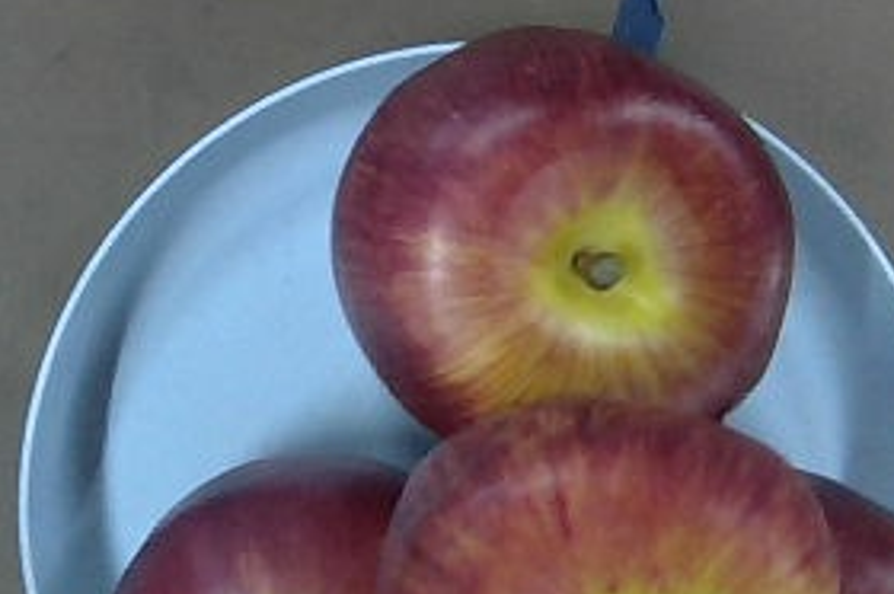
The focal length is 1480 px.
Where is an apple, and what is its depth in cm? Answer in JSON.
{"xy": [563, 225], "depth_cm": 23.6}
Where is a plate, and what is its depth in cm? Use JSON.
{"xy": [199, 359], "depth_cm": 30.4}
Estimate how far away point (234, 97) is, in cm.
30.5
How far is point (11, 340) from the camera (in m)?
0.309
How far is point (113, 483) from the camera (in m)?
0.305
